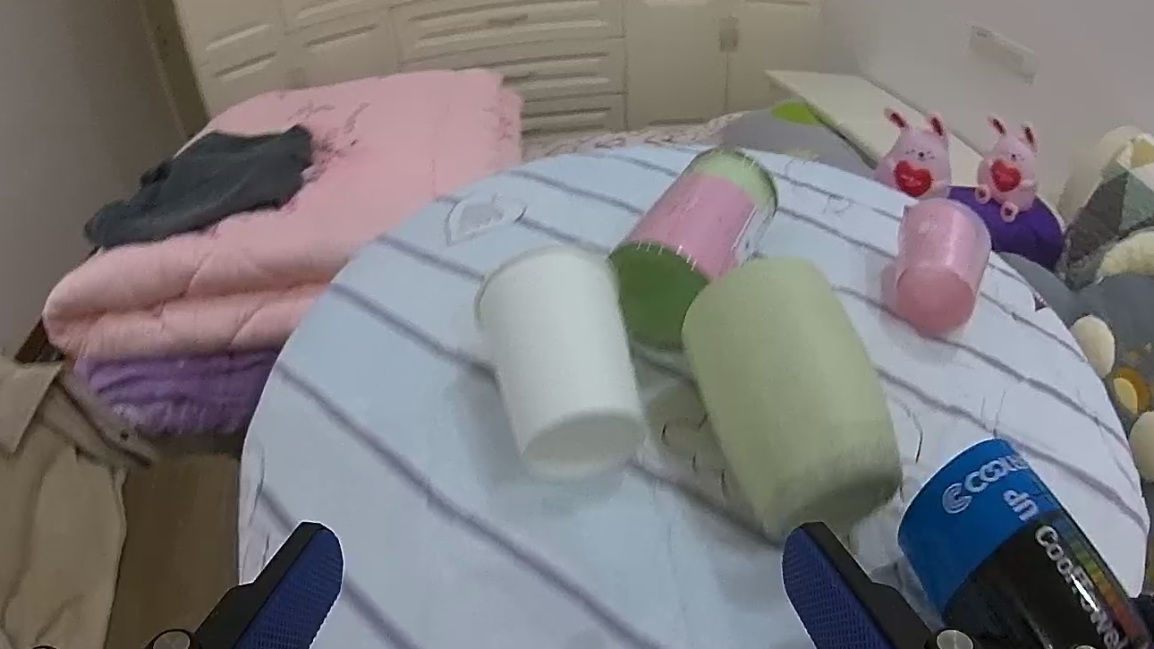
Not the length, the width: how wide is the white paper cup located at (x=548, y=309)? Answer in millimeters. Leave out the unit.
56
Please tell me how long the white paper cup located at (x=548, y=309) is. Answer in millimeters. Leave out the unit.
100
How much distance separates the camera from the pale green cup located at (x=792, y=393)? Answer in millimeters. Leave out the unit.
186
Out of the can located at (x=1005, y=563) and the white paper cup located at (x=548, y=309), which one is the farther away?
white paper cup
